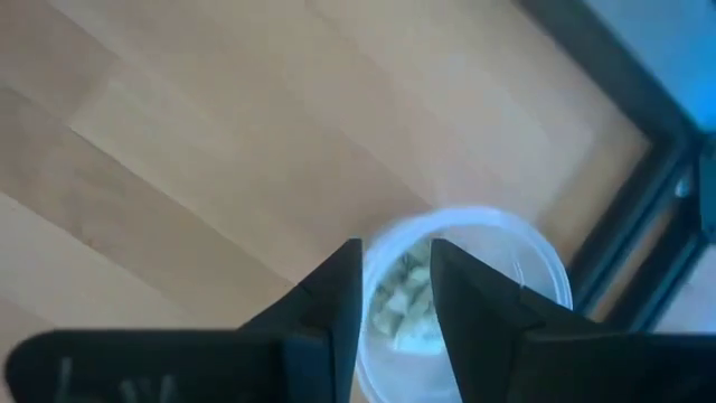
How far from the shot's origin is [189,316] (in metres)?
0.217

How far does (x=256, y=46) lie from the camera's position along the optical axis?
0.706 feet

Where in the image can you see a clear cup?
[526,260]

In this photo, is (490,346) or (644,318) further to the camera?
(644,318)

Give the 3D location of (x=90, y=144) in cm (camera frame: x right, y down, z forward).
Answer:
(-14.7, -3.1, 20.1)

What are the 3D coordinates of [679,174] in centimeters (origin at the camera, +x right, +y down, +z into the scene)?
(23.7, -2.0, 26.2)

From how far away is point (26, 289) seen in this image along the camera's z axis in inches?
7.83

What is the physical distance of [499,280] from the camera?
76 millimetres

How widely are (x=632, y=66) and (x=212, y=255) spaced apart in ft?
1.007

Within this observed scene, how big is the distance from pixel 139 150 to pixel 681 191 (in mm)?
369

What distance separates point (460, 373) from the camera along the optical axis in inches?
3.16

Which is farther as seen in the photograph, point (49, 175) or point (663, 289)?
point (663, 289)

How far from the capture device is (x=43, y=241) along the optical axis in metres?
0.199

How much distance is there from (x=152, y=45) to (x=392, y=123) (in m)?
0.147

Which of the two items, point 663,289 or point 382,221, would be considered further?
point 663,289

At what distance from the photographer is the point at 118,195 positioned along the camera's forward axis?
0.205m

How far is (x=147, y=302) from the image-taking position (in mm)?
212

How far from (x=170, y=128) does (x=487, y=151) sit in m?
0.201
